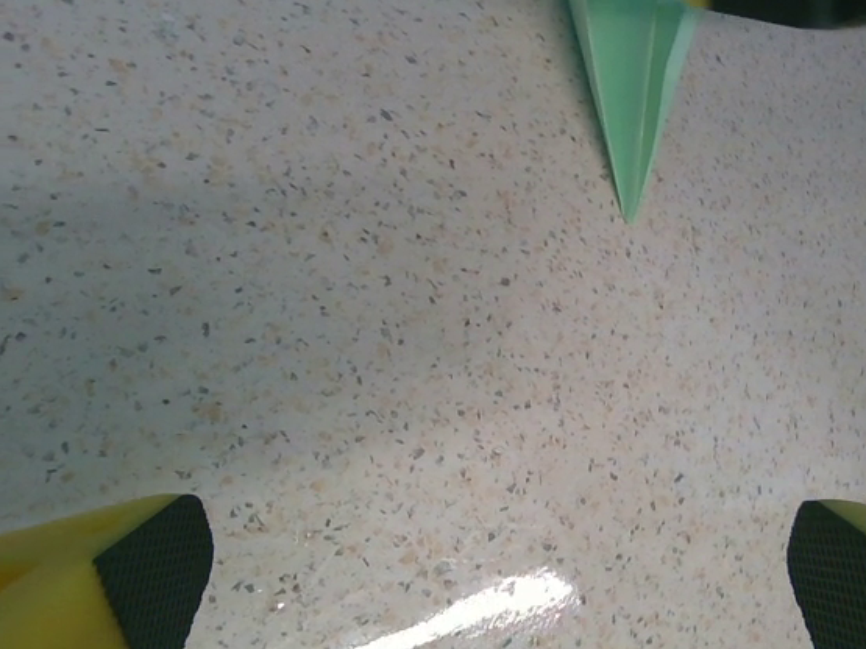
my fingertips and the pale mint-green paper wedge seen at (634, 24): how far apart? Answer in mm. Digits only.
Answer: 231
